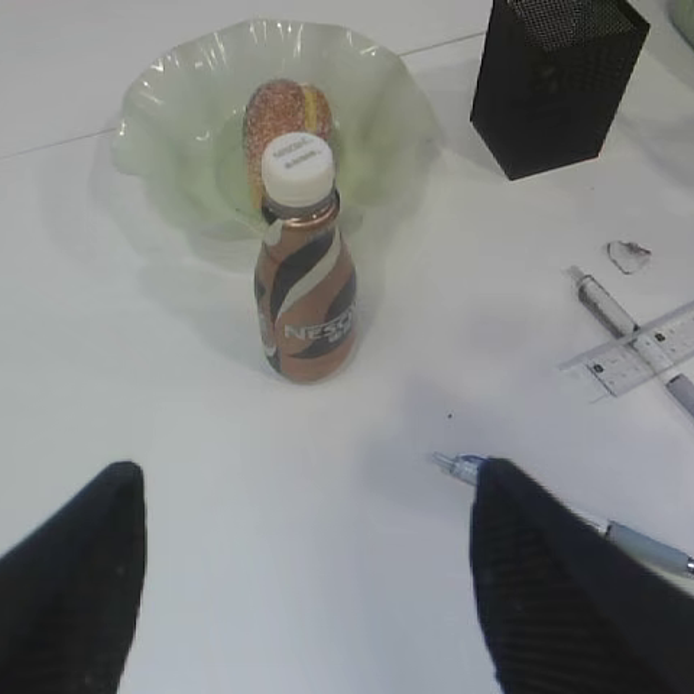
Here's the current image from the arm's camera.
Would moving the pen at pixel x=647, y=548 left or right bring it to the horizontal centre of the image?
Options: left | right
left
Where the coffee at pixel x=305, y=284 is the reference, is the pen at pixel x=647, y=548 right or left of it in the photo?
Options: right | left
right
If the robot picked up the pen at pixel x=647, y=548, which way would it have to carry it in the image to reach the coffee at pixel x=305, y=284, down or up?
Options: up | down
up
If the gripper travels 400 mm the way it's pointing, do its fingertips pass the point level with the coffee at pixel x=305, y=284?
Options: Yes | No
Yes
